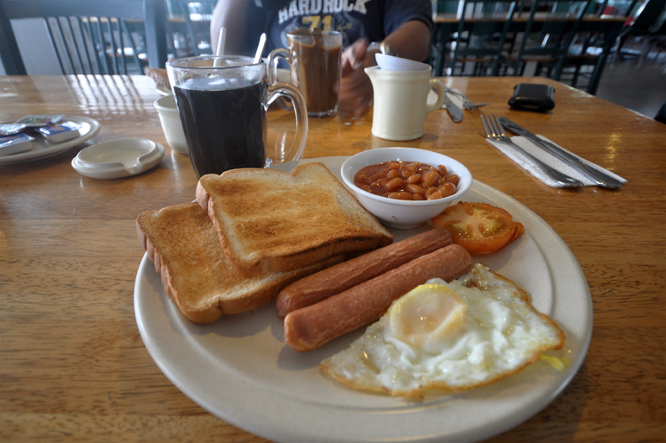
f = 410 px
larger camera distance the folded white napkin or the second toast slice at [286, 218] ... the folded white napkin
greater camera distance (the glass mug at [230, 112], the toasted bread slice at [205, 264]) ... the glass mug
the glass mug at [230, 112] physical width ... 120 mm
